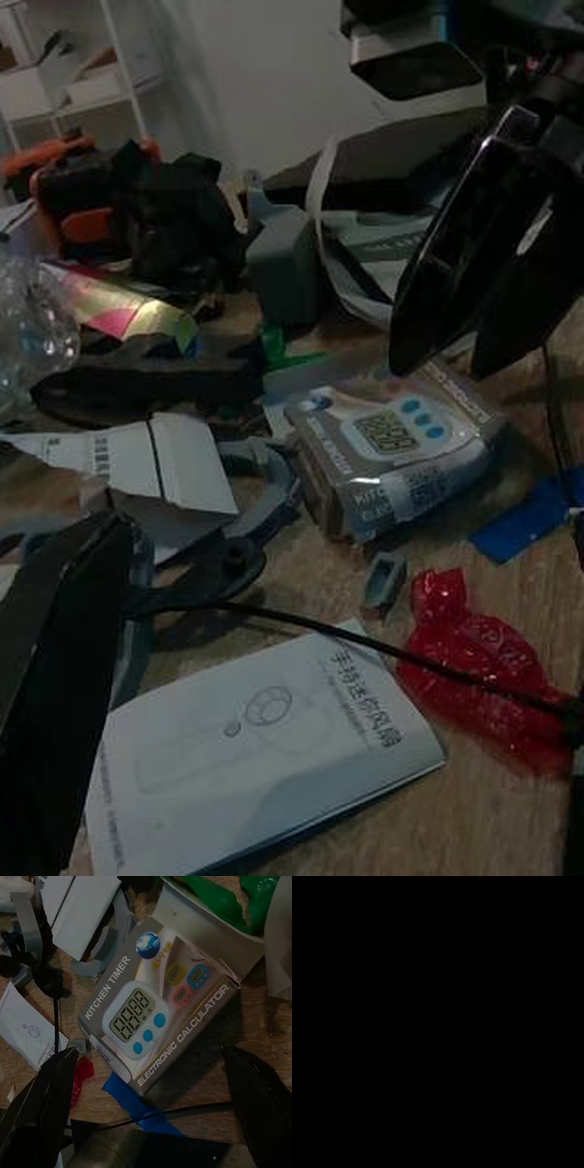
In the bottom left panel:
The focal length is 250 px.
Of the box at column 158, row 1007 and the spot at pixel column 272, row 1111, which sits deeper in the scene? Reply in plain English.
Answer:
I think the box at column 158, row 1007.
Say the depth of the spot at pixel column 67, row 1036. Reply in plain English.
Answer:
The camera is 20.6 centimeters from the spot at pixel column 67, row 1036.
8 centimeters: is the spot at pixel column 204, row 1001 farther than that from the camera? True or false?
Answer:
true
